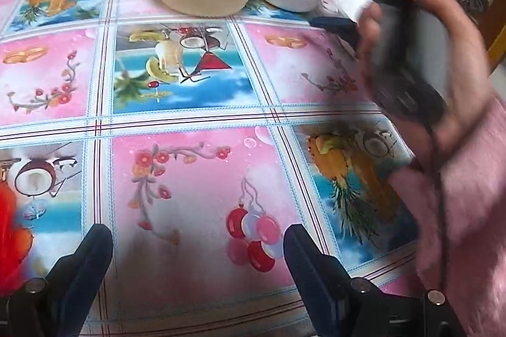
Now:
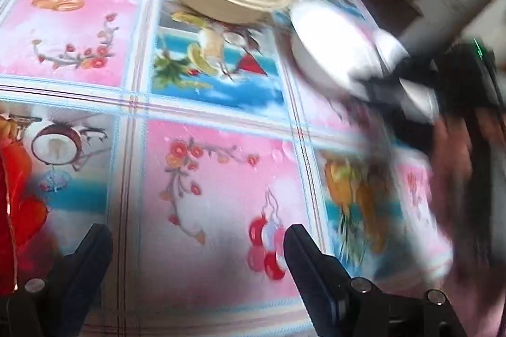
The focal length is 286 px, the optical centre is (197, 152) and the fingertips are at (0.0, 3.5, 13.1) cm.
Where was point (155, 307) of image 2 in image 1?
[137, 312]
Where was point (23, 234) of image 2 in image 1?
[14, 259]
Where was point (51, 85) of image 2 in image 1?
[26, 128]
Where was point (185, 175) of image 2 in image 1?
[152, 182]
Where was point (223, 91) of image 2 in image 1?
[184, 94]
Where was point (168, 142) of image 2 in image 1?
[133, 155]
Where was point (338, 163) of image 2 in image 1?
[324, 135]
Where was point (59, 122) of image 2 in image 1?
[35, 158]
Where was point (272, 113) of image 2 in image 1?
[240, 103]
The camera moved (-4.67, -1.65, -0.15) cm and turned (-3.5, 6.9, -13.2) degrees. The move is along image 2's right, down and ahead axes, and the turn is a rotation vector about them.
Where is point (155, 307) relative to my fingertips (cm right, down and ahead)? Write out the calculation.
In image 1: (137, 312)
Lens distortion: too large to triangulate
Depth by eye ≈ 14.1 cm
Right of the camera ≈ -2.4 cm
Down from the camera ≈ 8.6 cm
Offset = (right, down, depth) − fingertips = (-2.4, 8.6, 14.1) − (0.0, 3.5, 13.1) = (-2.4, 5.1, 1.0) cm
Between the fingers? no
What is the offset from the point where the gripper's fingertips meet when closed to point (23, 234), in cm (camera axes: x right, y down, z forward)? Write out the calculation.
In image 1: (14, 259)
Lens distortion: too large to triangulate
Depth by eye ≈ 13.5 cm
Right of the camera ≈ -9.9 cm
Down from the camera ≈ 4.6 cm
Offset = (right, down, depth) − fingertips = (-9.9, 4.6, 13.5) − (0.0, 3.5, 13.1) = (-9.9, 1.1, 0.4) cm
Between the fingers? no
